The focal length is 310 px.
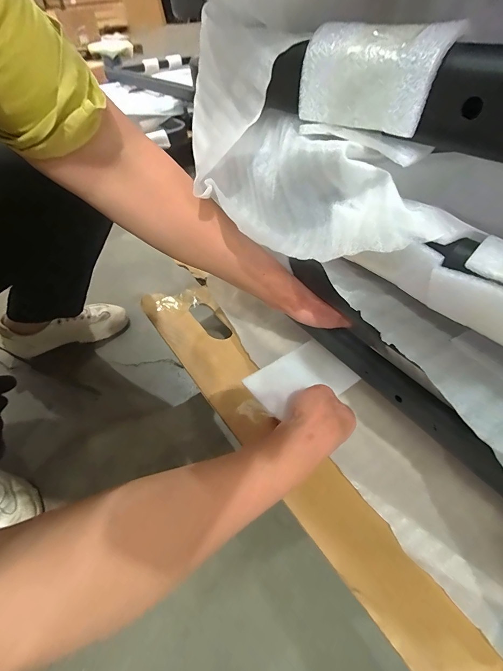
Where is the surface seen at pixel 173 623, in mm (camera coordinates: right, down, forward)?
(-82, 306, 332)

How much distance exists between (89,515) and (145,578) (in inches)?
1.64

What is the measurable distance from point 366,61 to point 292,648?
0.481 m

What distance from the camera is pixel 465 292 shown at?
166mm

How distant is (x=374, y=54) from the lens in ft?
0.497

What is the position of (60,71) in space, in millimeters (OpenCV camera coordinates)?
(-119, -165, 196)

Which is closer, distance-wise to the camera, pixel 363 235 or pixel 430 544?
pixel 363 235

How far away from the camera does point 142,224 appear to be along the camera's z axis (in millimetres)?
279

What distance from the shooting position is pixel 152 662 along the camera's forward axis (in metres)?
0.320

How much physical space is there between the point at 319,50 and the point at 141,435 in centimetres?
50.7

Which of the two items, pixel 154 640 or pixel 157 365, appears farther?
pixel 157 365

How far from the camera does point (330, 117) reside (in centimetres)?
18.3

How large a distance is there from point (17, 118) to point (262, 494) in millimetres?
286

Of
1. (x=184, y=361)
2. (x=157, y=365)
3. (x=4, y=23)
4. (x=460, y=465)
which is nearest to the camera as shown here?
(x=4, y=23)

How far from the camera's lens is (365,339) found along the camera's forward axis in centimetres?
34.4

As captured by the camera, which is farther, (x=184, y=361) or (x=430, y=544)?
(x=184, y=361)

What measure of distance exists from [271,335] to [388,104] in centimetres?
32.1

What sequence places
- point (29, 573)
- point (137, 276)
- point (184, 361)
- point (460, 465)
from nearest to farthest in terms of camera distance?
point (29, 573), point (460, 465), point (184, 361), point (137, 276)

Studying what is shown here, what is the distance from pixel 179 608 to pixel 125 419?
27.6cm

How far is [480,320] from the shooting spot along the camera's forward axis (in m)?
0.173

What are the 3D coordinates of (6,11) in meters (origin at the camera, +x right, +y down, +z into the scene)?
(-0.133, -0.177, 0.171)

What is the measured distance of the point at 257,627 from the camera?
1.061 ft

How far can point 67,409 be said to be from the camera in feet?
1.772
